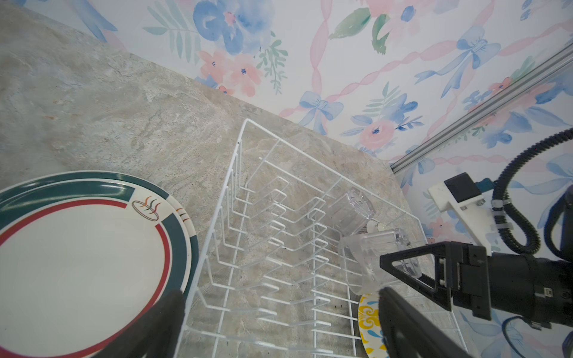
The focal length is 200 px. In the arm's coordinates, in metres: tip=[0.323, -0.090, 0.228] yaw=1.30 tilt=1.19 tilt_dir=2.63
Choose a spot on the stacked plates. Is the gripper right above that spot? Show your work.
Stacked plates: at (78, 263)
Going straight down, the gripper lands at: (187, 331)
Gap right in the image: about -0.124 m
Gap up in the image: about 0.049 m
Image right, in the arm's axes = (cos(yaw), sin(yaw)) = (cos(1.30), sin(1.30)) = (0.267, 0.964)
Image up, in the arm's axes = (-sin(yaw), cos(yaw)) = (-0.964, 0.267)
Move = gap right * image right + gap up * image up = -0.124 * (0.267, 0.964) + 0.049 * (-0.964, 0.267) = (-0.080, -0.106) m
Target = tip + move = (0.323, -0.090) + (-0.080, -0.106) = (0.243, -0.196) m
Distance to move = sqrt((-0.080)^2 + (-0.106)^2) = 0.133 m
Lined up (within 0.02 m)? 0.133 >= 0.02, so no
